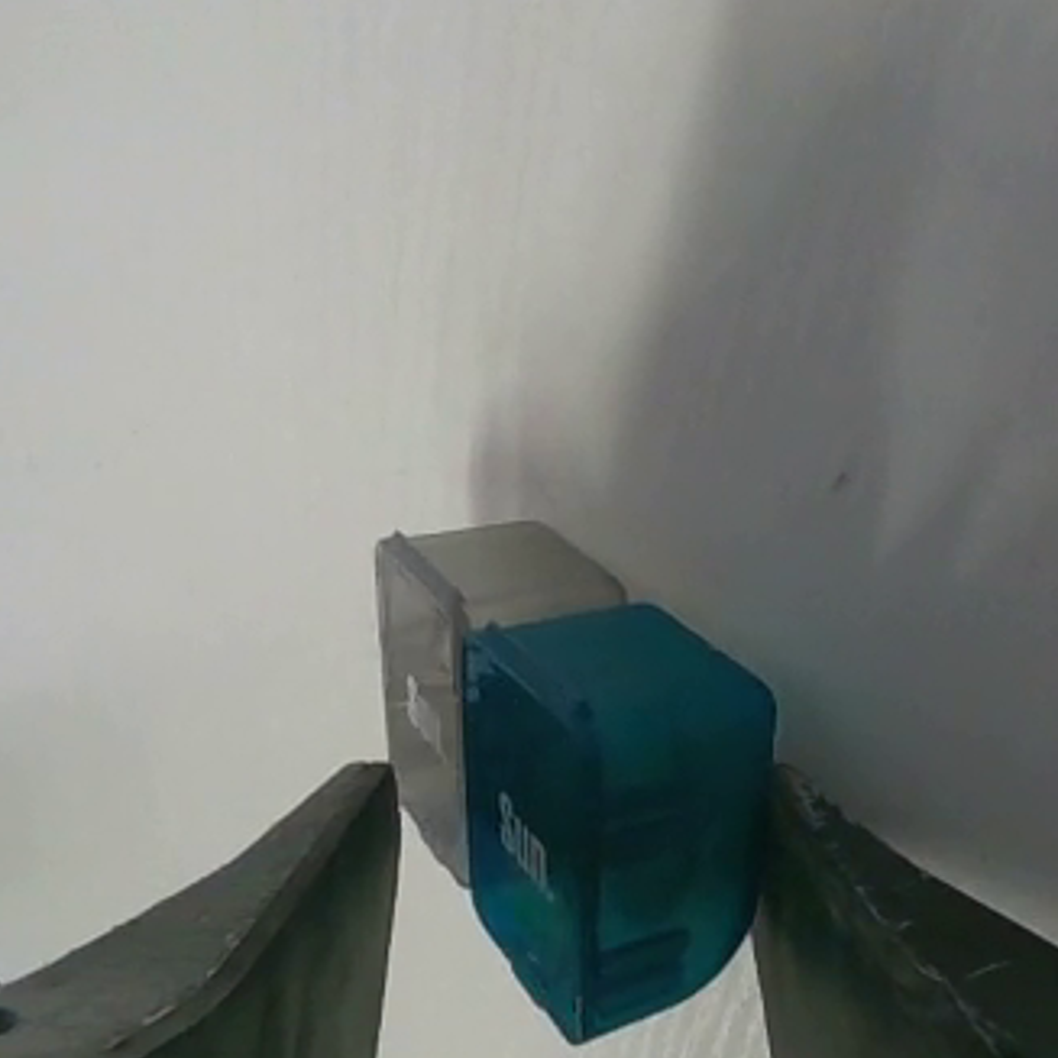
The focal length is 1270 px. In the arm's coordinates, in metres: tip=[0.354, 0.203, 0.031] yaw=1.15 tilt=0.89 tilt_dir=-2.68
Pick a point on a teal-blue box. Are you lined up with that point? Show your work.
Teal-blue box: at (619, 742)
Going straight down, the gripper lands at: (571, 788)
Gap right in the image: about 0.019 m
Gap up in the image: about 0.016 m
Image right, in the arm's axes = (cos(yaw), sin(yaw)) = (cos(1.15), sin(1.15)) = (0.408, 0.913)
Image up, in the arm's axes = (-sin(yaw), cos(yaw)) = (-0.913, 0.408)
Move = gap right * image right + gap up * image up = 0.019 * (0.408, 0.913) + 0.016 * (-0.913, 0.408) = (-0.007, 0.024) m
Target = tip + move = (0.354, 0.203) + (-0.007, 0.024) = (0.347, 0.227) m
Distance to move = sqrt((-0.007)^2 + 0.024^2) = 0.025 m
Lined up (within 0.02 m)? 0.025 >= 0.02, so no
